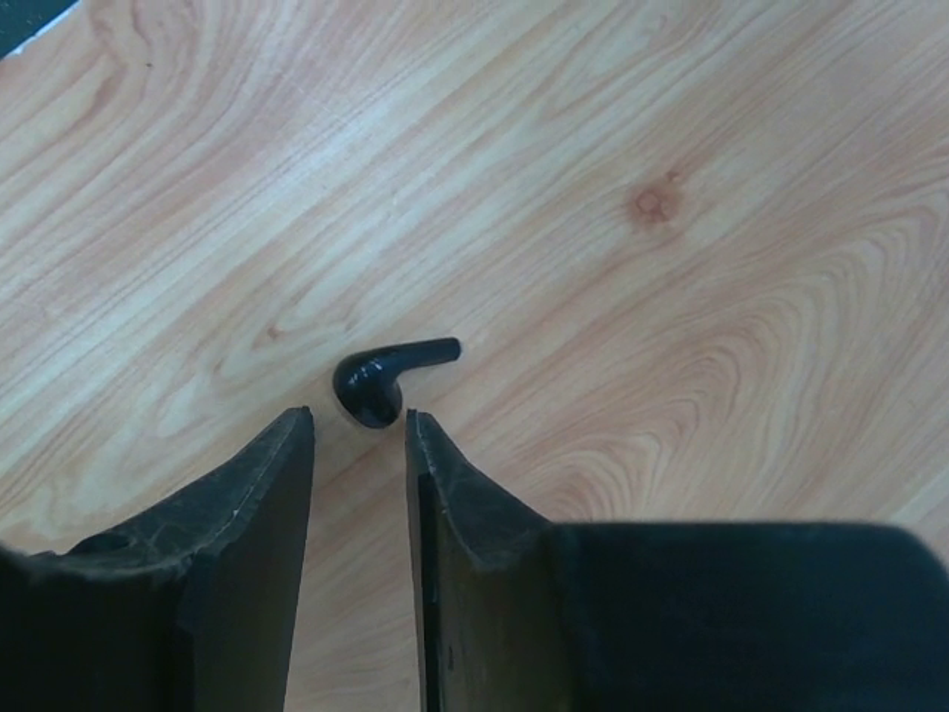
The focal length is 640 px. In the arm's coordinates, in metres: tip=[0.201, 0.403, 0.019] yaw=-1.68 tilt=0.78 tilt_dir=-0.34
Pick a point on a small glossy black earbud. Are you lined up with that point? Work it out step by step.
Small glossy black earbud: at (364, 378)
Where the gripper would land, going straight down: (355, 427)
Gap right in the picture ≈ 0.002 m
Gap up in the picture ≈ 0.012 m
Picture right, in the arm's axes = (cos(yaw), sin(yaw)) = (cos(-1.68), sin(-1.68)) = (-0.109, -0.994)
Picture up, in the arm's axes = (-sin(yaw), cos(yaw)) = (0.994, -0.109)
Move = gap right · picture right + gap up · picture up = 0.002 · (-0.109, -0.994) + 0.012 · (0.994, -0.109) = (0.012, -0.003) m
New position = tip + move = (0.201, 0.403) + (0.012, -0.003) = (0.213, 0.400) m
Distance to move = √(0.012² + (-0.003)²) = 0.012 m
Lined up (within 0.02 m)? 0.012 < 0.02, so yes
